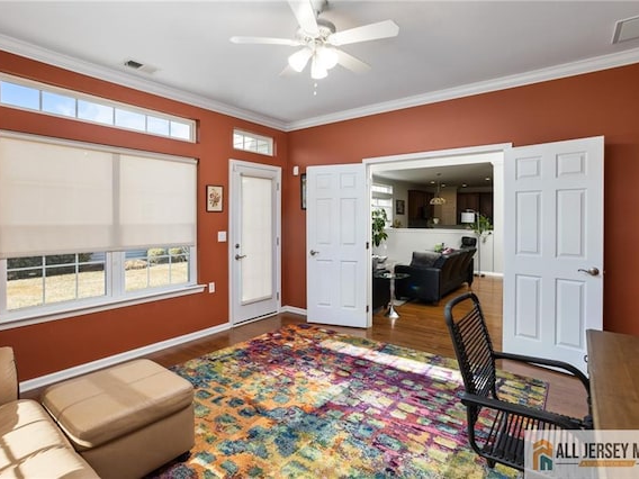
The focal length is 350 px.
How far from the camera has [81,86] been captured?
3.12m

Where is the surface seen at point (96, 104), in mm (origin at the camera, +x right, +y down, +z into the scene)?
(-2126, -1289, 3279)

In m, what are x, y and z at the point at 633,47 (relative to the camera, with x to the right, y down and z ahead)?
(2.60, -1.59, 3.01)

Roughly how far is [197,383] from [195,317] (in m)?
1.31

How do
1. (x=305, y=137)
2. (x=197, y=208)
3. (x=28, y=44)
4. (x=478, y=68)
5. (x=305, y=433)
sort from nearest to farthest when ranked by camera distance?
1. (x=305, y=433)
2. (x=28, y=44)
3. (x=478, y=68)
4. (x=197, y=208)
5. (x=305, y=137)

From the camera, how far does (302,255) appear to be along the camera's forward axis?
5.25m

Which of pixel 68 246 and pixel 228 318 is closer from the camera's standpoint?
pixel 68 246

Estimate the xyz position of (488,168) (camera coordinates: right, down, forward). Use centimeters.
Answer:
(419, -177, 889)

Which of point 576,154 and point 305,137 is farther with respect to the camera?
point 305,137

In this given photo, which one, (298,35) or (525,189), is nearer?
(298,35)

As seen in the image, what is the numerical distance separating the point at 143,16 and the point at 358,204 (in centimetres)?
298

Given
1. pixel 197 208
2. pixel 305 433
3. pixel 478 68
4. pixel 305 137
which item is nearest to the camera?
pixel 305 433

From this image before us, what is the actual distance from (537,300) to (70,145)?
178 inches

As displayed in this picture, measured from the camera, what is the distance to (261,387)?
2898 mm

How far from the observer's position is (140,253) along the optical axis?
144 inches

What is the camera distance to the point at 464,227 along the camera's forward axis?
1183cm

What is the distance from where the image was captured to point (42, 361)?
9.55 ft

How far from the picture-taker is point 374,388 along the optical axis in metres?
2.94

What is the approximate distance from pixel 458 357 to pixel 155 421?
5.14 ft

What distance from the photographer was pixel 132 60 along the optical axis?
3.08 m

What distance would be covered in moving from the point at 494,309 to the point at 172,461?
16.6 feet

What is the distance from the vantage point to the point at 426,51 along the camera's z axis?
301 cm

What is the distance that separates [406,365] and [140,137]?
3509 millimetres
